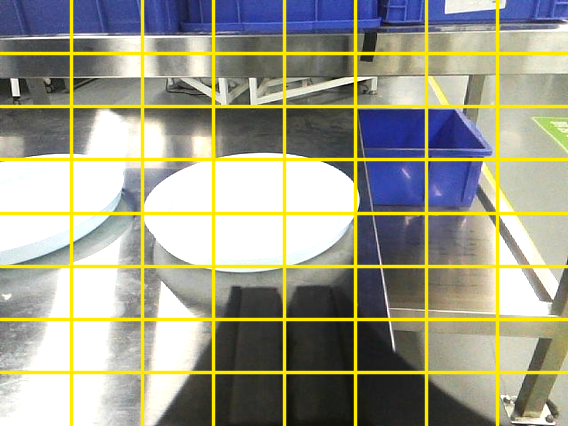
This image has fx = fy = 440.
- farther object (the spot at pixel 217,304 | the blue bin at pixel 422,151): The blue bin at pixel 422,151.
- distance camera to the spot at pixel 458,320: 85cm.
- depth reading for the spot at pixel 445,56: 61cm.
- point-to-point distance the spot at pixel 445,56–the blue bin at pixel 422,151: 52cm.
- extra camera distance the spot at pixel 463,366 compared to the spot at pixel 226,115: 52cm.
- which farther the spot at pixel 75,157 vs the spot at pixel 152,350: The spot at pixel 75,157.
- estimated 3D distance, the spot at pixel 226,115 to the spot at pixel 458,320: 58cm.
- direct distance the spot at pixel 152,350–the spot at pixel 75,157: 30cm.
